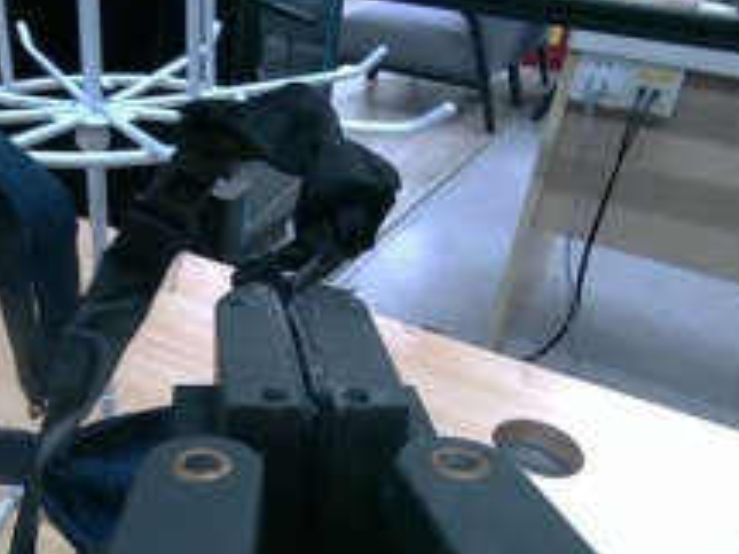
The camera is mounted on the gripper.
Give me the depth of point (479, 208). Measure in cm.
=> 248.9 cm, roughly.
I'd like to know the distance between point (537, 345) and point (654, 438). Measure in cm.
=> 133.2 cm or so.
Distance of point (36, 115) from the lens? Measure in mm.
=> Close to 214 mm.
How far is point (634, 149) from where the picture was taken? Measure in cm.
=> It's about 145.5 cm away.
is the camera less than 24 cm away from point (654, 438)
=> no
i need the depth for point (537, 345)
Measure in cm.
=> Somewhere near 178.5 cm.
